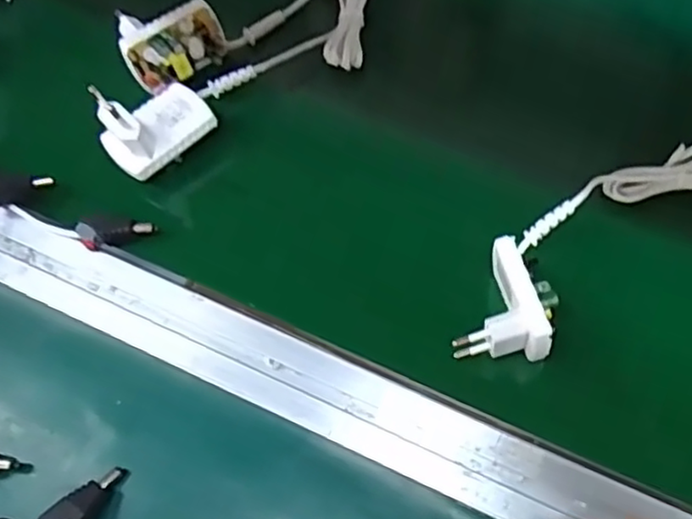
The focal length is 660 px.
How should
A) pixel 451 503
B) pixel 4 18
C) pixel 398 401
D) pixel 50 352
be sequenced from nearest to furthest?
pixel 451 503 → pixel 398 401 → pixel 50 352 → pixel 4 18

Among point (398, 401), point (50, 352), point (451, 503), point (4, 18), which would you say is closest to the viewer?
point (451, 503)

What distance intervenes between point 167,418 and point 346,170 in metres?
0.237

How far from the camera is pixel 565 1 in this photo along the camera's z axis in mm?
1007

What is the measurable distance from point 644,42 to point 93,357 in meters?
0.921

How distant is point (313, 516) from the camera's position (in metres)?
0.322

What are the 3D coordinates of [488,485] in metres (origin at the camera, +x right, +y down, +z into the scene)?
(0.070, 0.110, 0.304)

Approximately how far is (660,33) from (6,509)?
1.004 meters

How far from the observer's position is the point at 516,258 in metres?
0.321

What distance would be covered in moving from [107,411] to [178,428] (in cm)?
3.9

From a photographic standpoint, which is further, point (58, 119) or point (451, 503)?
point (58, 119)

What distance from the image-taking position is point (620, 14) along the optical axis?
0.975 m

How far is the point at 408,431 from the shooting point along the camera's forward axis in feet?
1.081

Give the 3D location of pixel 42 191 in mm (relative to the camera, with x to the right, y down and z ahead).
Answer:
(-171, -36, 420)

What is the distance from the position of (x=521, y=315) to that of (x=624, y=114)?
0.812 meters

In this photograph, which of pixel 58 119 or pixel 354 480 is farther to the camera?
pixel 58 119

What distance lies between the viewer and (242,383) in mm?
355

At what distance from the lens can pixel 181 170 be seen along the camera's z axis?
425 mm

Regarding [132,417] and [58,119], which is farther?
[58,119]

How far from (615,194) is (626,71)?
2.393ft

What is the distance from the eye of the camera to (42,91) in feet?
1.811

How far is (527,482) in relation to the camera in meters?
0.302

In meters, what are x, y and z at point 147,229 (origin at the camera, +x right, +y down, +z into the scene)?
(-0.108, -0.015, 0.398)
